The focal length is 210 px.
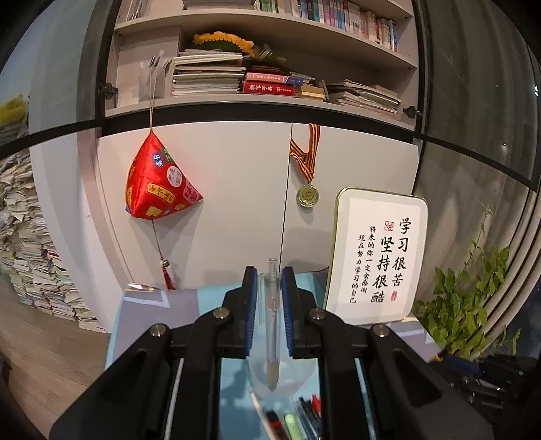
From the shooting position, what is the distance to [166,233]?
1.758ft

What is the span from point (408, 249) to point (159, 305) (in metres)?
0.479

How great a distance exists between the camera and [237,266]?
65.0 centimetres

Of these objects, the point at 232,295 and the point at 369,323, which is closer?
the point at 232,295

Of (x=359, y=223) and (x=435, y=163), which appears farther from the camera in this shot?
(x=435, y=163)

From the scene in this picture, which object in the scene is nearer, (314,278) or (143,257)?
(314,278)

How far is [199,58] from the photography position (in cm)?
39.0

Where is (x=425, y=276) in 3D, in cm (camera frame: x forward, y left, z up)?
(70.2, -67.2, -24.1)

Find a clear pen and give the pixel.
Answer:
(271, 325)

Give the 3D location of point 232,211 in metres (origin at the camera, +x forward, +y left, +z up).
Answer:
(0.558, 0.106, 0.025)

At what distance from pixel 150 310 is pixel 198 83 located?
1.773 ft

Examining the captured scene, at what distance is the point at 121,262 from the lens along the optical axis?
535 mm

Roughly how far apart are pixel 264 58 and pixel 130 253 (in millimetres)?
739

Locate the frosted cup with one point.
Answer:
(281,379)

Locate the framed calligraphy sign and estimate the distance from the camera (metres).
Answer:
(375,257), 0.316 metres

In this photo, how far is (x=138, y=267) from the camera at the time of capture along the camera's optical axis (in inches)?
22.13

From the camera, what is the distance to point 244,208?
1.843 feet

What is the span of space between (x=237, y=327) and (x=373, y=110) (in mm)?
806

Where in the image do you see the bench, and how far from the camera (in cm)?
(189, 305), 35.0 cm

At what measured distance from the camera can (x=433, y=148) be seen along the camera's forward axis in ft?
2.008

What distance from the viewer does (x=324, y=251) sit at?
0.718 m
